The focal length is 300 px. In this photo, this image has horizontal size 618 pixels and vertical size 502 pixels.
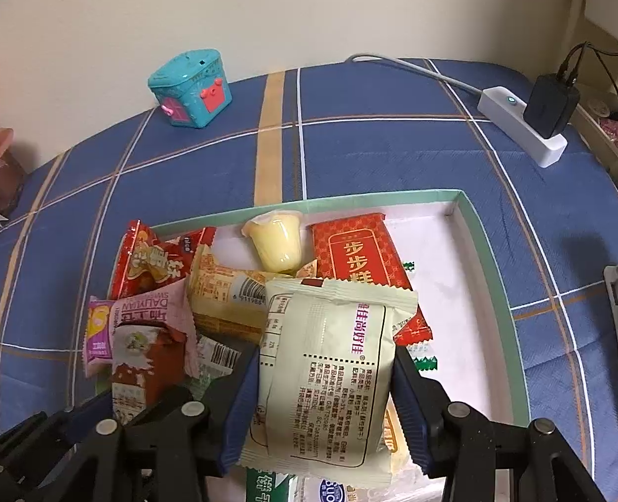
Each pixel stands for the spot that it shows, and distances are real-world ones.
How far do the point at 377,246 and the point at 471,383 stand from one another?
0.115m

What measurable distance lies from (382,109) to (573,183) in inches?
9.53

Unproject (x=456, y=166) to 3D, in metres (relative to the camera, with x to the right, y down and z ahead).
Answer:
(0.144, -0.085, 0.265)

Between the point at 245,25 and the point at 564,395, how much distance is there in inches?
21.62

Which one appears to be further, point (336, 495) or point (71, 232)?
point (71, 232)

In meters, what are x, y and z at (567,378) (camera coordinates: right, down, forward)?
(0.198, 0.094, 0.153)

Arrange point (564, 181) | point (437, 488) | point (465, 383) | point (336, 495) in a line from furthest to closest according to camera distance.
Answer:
point (564, 181), point (465, 383), point (437, 488), point (336, 495)

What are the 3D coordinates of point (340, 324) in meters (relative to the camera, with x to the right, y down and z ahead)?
(0.012, 0.028, 0.112)

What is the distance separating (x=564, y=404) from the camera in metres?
0.144

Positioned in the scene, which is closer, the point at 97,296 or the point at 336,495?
the point at 336,495

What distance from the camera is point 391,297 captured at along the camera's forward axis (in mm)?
118

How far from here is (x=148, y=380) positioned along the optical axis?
132 millimetres

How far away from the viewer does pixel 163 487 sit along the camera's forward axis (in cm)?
4.4

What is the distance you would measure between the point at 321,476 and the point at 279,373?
0.047 metres

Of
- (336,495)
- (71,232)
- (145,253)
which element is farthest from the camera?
(71,232)

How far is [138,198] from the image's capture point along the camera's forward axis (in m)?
0.304

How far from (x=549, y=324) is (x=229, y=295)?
0.785 feet

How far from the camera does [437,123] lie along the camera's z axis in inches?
11.77

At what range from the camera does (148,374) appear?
5.28 inches

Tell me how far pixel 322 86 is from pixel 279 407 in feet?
1.247

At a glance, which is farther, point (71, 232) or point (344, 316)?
point (71, 232)

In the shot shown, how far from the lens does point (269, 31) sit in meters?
0.350

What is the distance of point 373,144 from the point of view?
28.9 cm
